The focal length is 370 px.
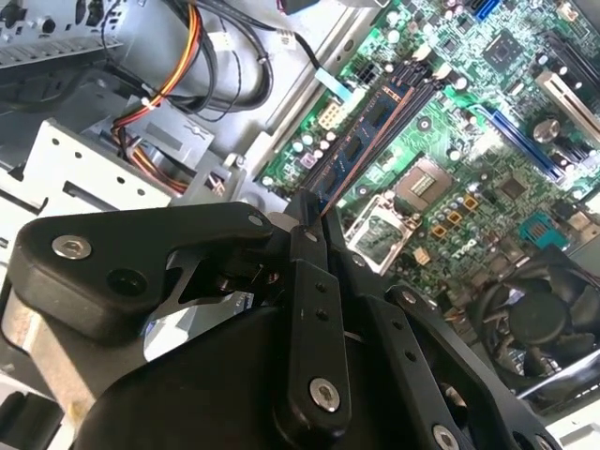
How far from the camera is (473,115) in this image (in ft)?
0.948

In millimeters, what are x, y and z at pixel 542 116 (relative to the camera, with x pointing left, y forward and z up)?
(-195, 295, 87)

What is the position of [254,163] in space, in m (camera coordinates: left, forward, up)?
(0.039, 0.325, 0.053)

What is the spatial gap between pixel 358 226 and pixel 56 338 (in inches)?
11.36

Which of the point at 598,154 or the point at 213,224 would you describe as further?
the point at 598,154

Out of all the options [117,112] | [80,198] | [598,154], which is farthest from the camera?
[598,154]

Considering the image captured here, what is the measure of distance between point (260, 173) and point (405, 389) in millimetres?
274

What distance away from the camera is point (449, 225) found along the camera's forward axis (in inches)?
13.63

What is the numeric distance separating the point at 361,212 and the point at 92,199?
22.6 cm

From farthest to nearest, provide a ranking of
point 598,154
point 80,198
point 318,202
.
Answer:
point 598,154
point 80,198
point 318,202

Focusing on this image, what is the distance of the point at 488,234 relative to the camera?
35.2cm

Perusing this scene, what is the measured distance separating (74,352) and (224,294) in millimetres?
47

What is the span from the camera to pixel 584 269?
27.0 centimetres

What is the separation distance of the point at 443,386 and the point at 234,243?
0.215ft

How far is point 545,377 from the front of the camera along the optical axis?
9.75 inches

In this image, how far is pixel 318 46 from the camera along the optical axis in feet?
0.934

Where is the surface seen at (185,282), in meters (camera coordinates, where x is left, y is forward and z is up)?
(0.030, 0.096, -0.015)

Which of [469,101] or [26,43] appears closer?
[26,43]

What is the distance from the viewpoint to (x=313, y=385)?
0.062 m

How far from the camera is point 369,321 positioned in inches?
3.56

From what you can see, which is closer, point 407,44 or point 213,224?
point 213,224

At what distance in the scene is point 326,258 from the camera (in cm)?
11.8

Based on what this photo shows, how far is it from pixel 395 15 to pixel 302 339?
0.859 ft
